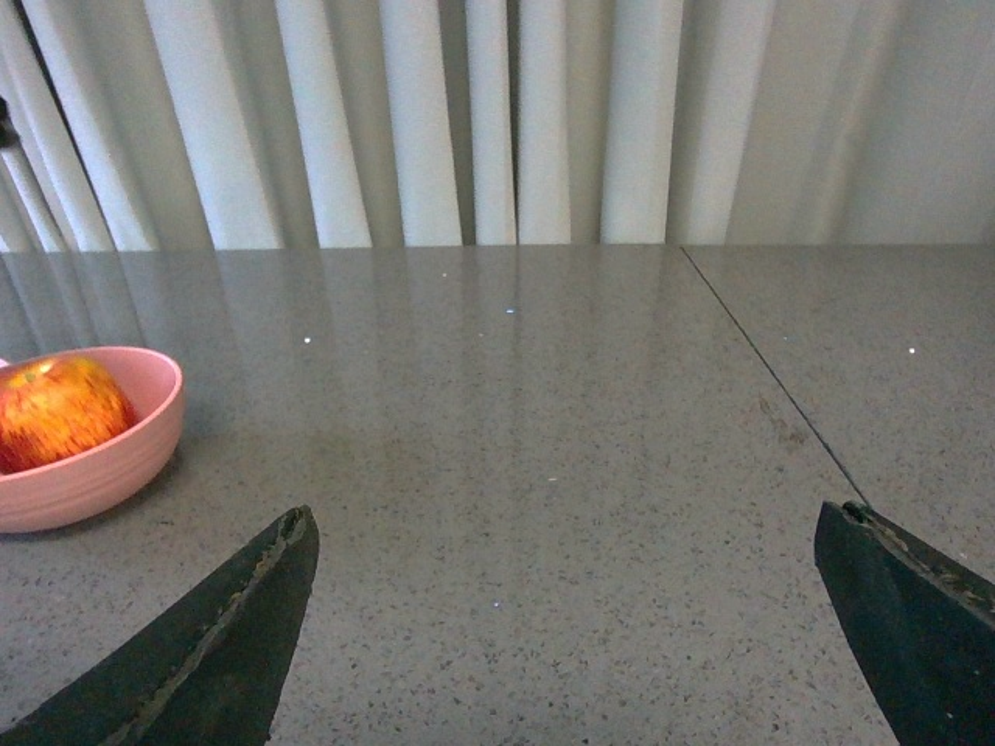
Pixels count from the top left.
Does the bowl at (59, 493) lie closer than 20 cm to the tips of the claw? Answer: no
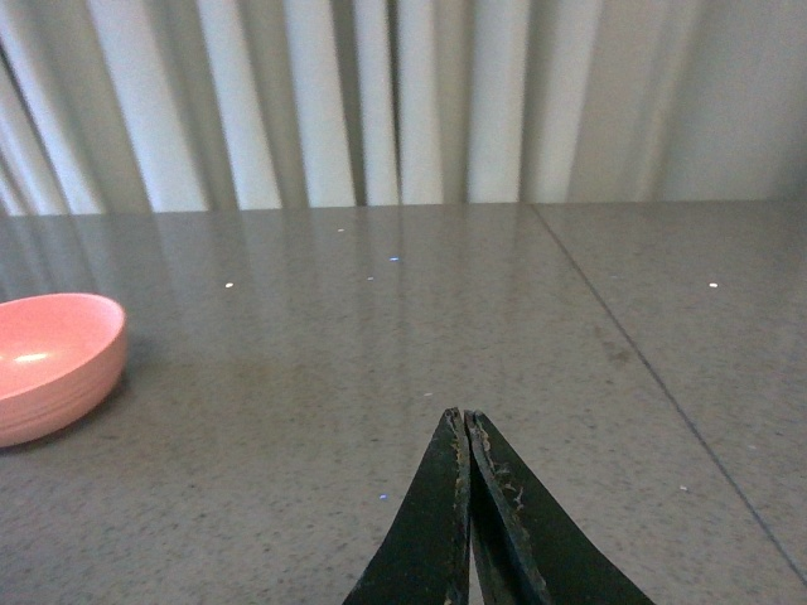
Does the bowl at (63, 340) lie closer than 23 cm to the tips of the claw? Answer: no
